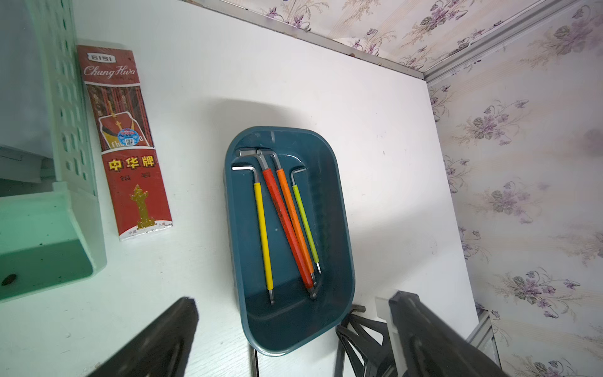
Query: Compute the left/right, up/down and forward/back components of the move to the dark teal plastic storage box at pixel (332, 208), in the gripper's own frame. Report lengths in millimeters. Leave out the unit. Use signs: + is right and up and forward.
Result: (55, -89, 215)
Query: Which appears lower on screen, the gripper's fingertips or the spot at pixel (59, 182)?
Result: the gripper's fingertips
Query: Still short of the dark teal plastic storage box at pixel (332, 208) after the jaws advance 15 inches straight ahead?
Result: no
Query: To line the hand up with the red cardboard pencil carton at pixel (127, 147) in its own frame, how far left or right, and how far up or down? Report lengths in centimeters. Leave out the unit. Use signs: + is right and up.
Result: (-18.2, 2.0)
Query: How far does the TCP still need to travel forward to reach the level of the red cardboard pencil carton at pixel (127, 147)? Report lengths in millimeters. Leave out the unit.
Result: 157
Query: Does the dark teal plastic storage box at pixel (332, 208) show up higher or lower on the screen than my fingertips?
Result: higher
